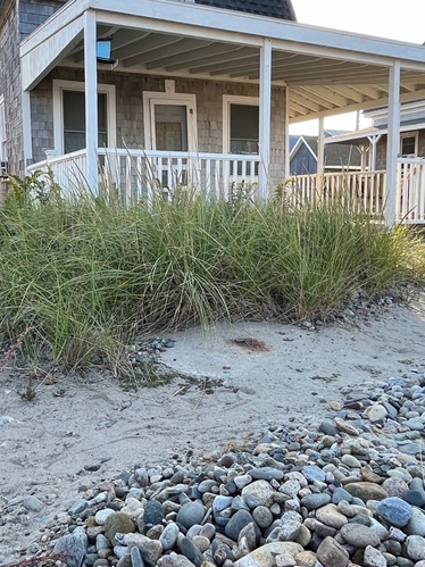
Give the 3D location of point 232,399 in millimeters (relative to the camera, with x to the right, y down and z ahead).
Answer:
(95, 580, 2657)

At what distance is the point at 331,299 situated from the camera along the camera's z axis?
3.89 meters

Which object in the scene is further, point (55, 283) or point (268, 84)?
point (268, 84)

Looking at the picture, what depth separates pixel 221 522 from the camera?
1479mm

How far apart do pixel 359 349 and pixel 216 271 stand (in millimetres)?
1092

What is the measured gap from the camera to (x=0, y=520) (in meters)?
1.66

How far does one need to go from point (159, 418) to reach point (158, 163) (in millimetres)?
4275

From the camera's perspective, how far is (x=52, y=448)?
218 cm

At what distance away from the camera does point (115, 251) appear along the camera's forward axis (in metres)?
3.49

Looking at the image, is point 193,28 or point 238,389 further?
point 193,28

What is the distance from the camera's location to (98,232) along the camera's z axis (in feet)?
11.5

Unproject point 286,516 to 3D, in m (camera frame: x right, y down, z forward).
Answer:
(0.20, 0.63, 1.46)

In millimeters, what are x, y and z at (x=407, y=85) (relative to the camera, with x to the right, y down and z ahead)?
(3702, -3781, 9875)

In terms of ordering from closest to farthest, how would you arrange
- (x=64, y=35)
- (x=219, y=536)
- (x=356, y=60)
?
(x=219, y=536) → (x=64, y=35) → (x=356, y=60)

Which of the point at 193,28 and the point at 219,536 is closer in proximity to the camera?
the point at 219,536

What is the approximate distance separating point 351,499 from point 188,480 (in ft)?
1.72

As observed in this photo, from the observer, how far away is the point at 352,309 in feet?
13.5

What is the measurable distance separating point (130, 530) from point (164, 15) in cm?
546

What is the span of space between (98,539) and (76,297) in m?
1.83

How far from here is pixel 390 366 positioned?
320cm

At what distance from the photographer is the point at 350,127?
2401 cm

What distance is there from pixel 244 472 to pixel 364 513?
15.8 inches

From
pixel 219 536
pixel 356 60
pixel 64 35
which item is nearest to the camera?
pixel 219 536
